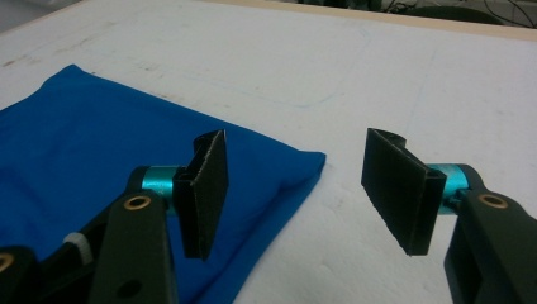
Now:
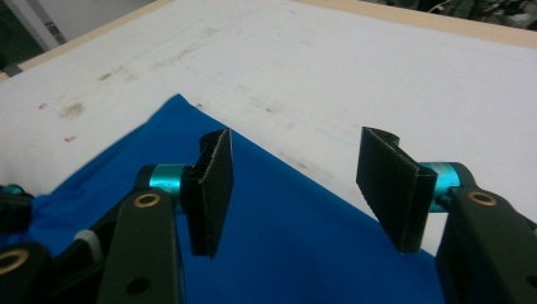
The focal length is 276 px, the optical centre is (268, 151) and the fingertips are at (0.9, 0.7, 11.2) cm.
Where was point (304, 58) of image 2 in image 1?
[182, 35]
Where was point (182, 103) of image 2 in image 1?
[76, 71]
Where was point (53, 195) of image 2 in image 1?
out of view
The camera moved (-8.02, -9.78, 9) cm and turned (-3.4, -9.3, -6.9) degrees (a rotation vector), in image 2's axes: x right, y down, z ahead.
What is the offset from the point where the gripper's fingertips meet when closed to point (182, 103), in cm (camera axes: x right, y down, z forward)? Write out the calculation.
Same point in image 1: (76, 71)
Lens distortion: small
Without the rotation = (76, 71) rotated by (3.4, 9.3, 6.9) degrees = (144, 42)
Shift in y = 42 - 103 = -61 px
Pixels from centre = 42 - 151 = -109 px
Depth = (focal length * move down - pixels from centre * move ahead) / shift = (276 * (-9.78) - (-109) * 9) / (-61) = (-2699.28 - (-981)) / (-61) = -1718.28 / (-61) = 28.2 cm
Right of the camera = (x - centre x) * depth / focal length = (182 - 268) * 28.2 / 276 = -8.8 cm
Down from the camera = (y - centre y) * depth / focal length = (103 - 151) * 28.2 / 276 = -4.9 cm
Offset = (right, down, depth) - fingertips = (-8.8, -4.9, 28.2) - (0.9, 0.7, 11.2) = (-9.7, -5.6, 17.0) cm
Between the fingers? no
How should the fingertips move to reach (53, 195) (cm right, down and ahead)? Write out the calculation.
Same point in image 1: out of view, so can't triangulate
Estimated depth ~ 23.0 cm
Right of the camera = (x - centre x) * depth / focal length = (53 - 268) * 23.0 / 276 = -17.9 cm
Down from the camera = (y - centre y) * depth / focal length = (195 - 151) * 23.0 / 276 = 3.7 cm
Offset = (right, down, depth) - fingertips = (-17.9, 3.7, 23.0) - (0.9, 0.7, 11.2) = (-18.8, 3.0, 11.8) cm
Between the fingers? no
